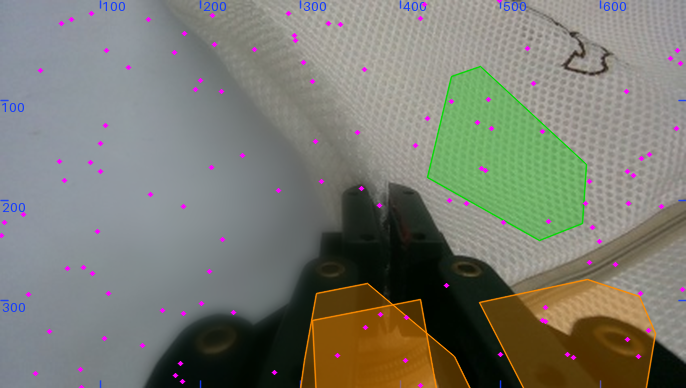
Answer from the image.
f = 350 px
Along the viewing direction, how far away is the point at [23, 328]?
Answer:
13.7 centimetres
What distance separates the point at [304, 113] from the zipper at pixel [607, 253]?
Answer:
14.5 centimetres
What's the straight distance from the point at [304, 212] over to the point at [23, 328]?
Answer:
12.0 centimetres
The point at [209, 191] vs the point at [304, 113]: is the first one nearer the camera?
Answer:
Nope
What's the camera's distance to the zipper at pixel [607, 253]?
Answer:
15.4 centimetres
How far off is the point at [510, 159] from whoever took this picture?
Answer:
17.4 centimetres
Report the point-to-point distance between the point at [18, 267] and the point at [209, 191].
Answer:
8.3 centimetres
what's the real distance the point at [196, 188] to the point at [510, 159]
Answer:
15.4 centimetres
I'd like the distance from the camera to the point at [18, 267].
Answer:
14.7 centimetres
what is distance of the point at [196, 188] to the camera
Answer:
16.7 centimetres
